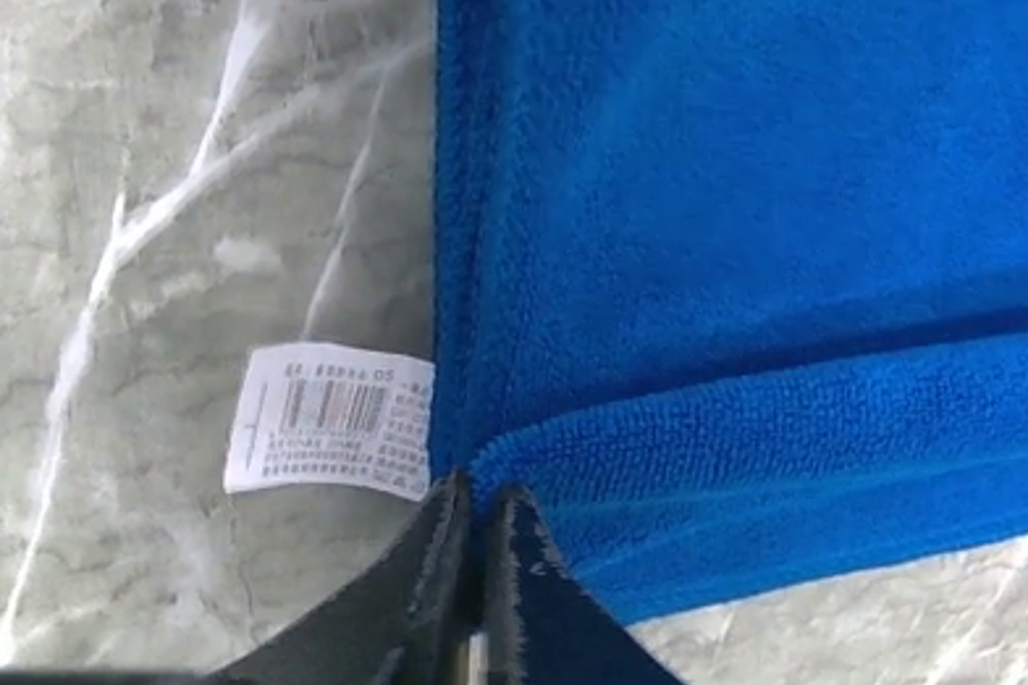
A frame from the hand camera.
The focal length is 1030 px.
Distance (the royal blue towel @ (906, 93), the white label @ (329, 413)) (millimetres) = 106
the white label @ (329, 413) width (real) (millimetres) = 30
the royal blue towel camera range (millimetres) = 167
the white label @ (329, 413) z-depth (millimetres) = 160
